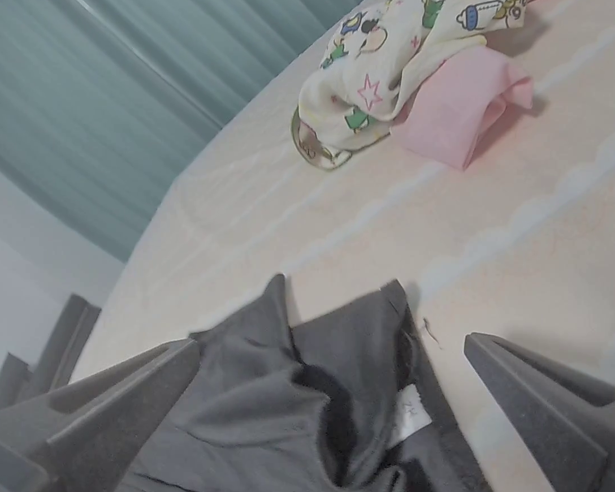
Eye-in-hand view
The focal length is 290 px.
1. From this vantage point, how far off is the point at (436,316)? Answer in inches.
5.5
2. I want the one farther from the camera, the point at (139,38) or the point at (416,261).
point at (139,38)
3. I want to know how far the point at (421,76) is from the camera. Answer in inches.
7.1
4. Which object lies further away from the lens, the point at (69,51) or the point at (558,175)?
point at (69,51)
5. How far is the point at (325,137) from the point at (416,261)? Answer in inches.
6.0
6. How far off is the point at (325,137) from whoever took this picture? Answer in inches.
10.2
